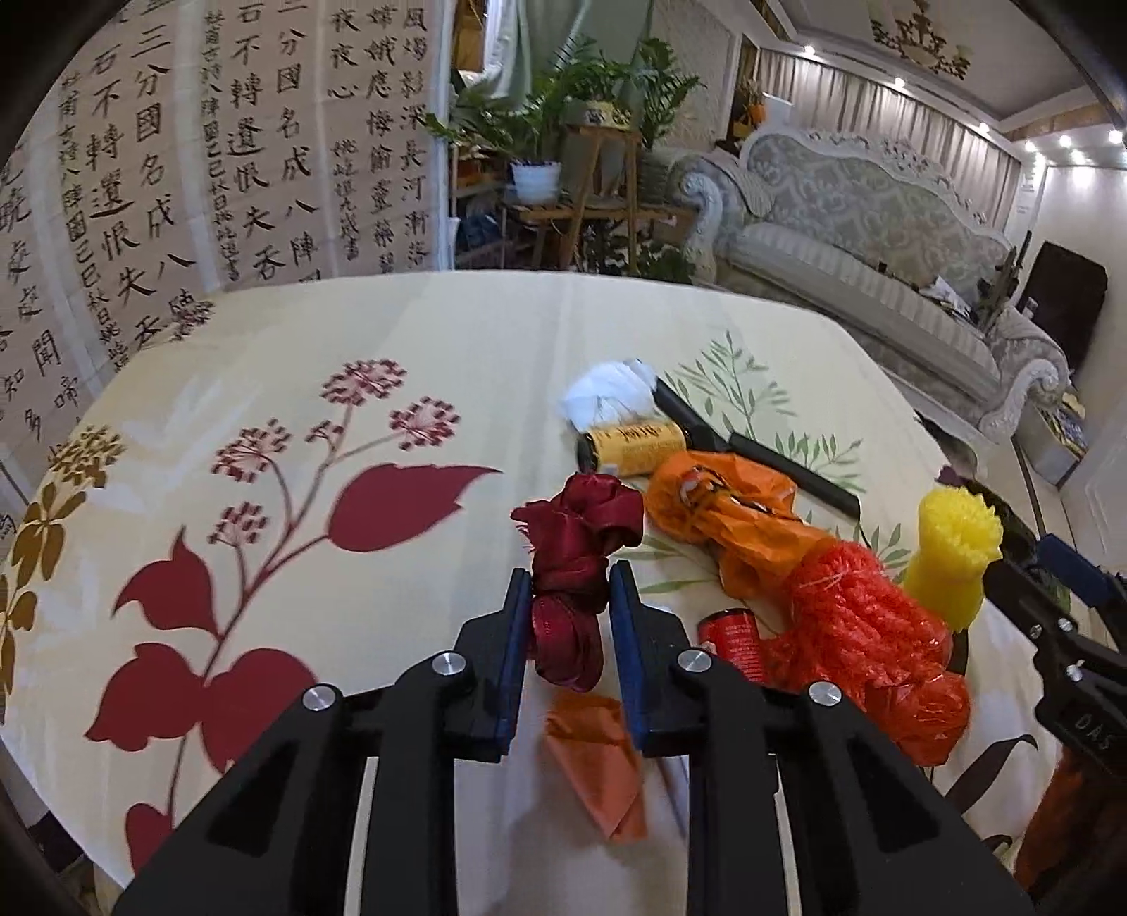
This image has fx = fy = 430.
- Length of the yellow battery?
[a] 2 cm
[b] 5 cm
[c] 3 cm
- [b]
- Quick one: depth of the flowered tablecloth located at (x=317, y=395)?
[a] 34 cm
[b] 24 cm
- [b]
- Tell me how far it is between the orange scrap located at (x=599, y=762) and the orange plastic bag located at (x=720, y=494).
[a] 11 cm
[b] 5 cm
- [a]
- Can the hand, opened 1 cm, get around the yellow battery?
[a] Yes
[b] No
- [b]
